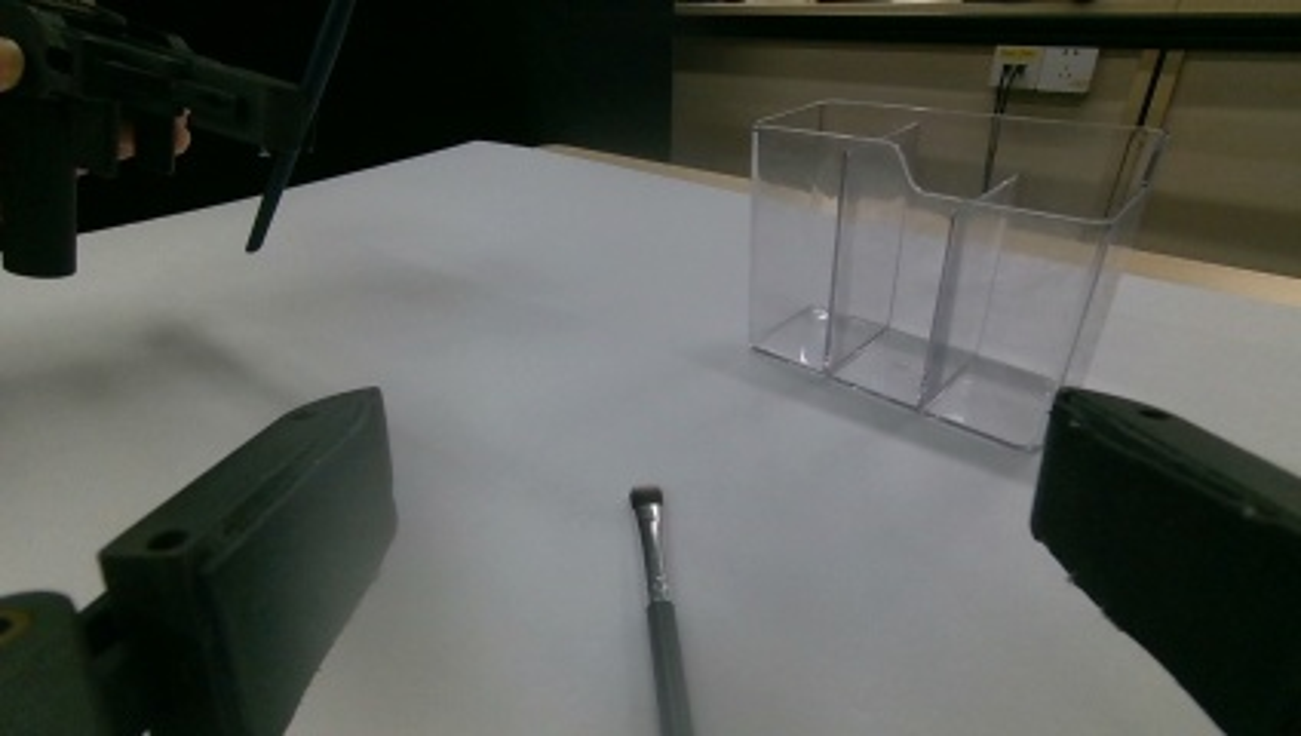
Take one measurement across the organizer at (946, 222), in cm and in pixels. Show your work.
Real size: about 11.8 cm
Opposite edges: (933, 416), (960, 113)
Size in pixels = sqrt((960 - 933)^2 + (416 - 113)^2) = 304 px
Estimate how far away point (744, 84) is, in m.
1.695
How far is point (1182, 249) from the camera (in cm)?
123.7
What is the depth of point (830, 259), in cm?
25.5
